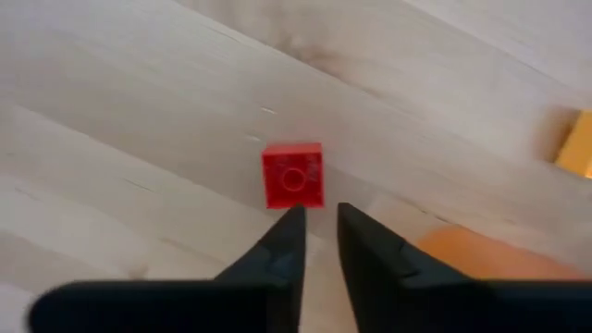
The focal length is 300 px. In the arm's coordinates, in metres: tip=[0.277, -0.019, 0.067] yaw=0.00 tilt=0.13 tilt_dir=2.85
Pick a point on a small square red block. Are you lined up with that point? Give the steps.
Small square red block: pixel (292, 161)
Where the gripper would land: (330, 159)
Gap right in the picture ≈ -0.020 m
Gap up in the picture ≈ 0.006 m
Picture right, in the arm's axes = (cos(yaw), sin(yaw)) = (cos(0.00), sin(0.00)) = (1.000, 0.000)
Picture up, in the arm's axes = (-sin(yaw), cos(yaw)) = (0.000, 1.000)
Move = gap right × picture right + gap up × picture up = -0.020 × (1.000, 0.000) + 0.006 × (0.000, 1.000) = (-0.020, 0.006) m
Target = tip + move = (0.277, -0.019) + (-0.020, 0.006) = (0.257, -0.013) m
Length of the move = √((-0.020)² + 0.006²) = 0.021 m
Lined up (within 0.02 m)? 0.021 ≥ 0.02, so no
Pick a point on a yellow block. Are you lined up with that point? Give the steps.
Yellow block: pixel (574, 160)
Where the gripper would land: (330, 159)
Gap right in the picture ≈ 0.124 m
Gap up in the picture ≈ 0.008 m
Picture right, in the arm's axes = (cos(yaw), sin(yaw)) = (cos(0.00), sin(0.00)) = (1.000, 0.000)
Picture up, in the arm's axes = (-sin(yaw), cos(yaw)) = (0.000, 1.000)
Move = gap right × picture right + gap up × picture up = 0.124 × (1.000, 0.000) + 0.008 × (0.000, 1.000) = (0.124, 0.008) m
Target = tip + move = (0.277, -0.019) + (0.124, 0.008) = (0.401, -0.011) m
Length of the move = √(0.124² + 0.008²) = 0.124 m
Lined up (within 0.02 m)? 0.124 ≥ 0.02, so no
